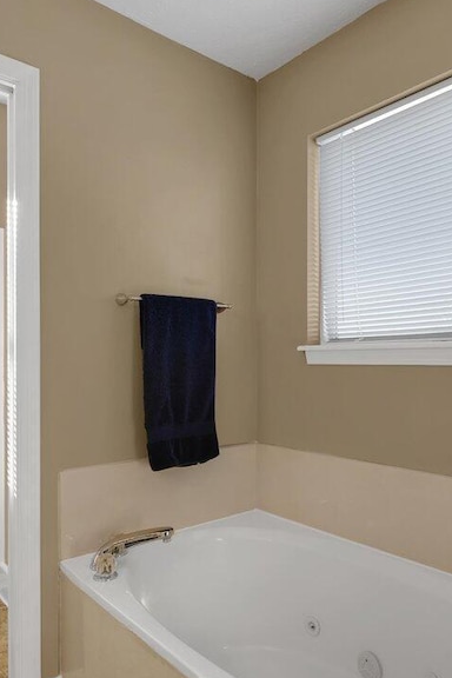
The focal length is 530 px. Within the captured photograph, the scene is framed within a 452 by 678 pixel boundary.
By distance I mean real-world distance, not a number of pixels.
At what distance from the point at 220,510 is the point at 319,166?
62.4 inches

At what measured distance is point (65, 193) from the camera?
2.03 m

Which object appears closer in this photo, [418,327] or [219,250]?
[418,327]

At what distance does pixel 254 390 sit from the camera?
2566 millimetres

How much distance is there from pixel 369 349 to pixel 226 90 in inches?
54.9

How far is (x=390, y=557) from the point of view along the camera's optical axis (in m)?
1.83

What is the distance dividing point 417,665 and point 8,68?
7.72 feet

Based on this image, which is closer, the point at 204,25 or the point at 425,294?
the point at 425,294

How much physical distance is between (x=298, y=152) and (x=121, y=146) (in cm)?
75

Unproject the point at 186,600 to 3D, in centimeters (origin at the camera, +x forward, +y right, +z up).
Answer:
(199, -15, -101)

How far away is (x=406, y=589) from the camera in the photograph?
1.63 metres

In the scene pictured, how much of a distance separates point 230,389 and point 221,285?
0.48 metres

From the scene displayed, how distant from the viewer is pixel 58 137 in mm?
2034

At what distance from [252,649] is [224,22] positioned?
2.46 metres

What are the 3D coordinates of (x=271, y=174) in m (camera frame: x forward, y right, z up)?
(2.54, 0.22, 0.75)

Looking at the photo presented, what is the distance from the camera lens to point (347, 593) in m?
1.82

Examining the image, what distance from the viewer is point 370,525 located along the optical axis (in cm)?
195

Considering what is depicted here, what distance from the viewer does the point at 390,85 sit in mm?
2003

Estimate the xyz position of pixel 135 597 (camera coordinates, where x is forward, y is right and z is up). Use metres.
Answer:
(1.70, -0.29, -0.85)

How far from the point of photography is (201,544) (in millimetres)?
2136

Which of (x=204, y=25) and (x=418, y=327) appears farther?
(x=204, y=25)
